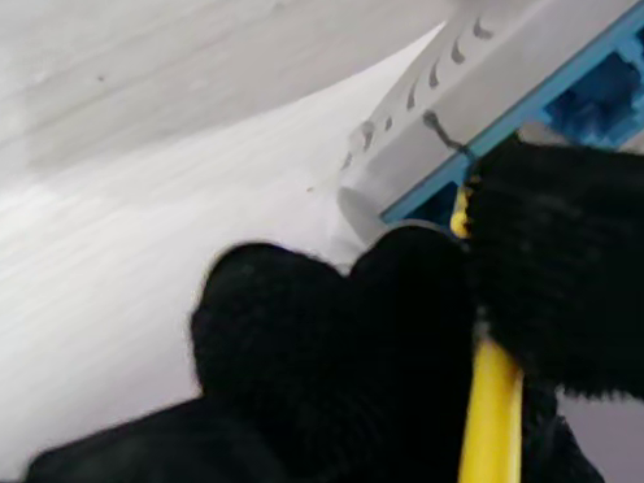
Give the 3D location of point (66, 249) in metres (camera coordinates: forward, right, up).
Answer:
(0.186, -0.059, -0.003)

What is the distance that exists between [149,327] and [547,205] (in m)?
0.22

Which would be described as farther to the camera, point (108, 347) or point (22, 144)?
point (108, 347)

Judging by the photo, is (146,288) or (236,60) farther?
(146,288)

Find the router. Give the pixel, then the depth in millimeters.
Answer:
(561, 27), 111 millimeters

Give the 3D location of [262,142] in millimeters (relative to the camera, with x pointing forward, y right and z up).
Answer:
(199, -14, 26)

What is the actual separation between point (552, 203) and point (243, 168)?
133 mm

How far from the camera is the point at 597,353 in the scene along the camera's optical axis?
7.4 cm

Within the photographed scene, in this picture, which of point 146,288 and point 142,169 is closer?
point 142,169

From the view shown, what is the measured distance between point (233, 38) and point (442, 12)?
6.8 centimetres

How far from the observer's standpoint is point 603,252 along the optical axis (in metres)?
0.07

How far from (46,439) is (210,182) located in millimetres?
176

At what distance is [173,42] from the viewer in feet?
0.46

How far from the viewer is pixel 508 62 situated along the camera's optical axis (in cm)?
11.9

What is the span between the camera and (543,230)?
8.0 centimetres

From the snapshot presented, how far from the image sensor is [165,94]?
0.15 meters

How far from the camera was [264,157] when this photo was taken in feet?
0.68

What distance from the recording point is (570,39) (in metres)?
0.11
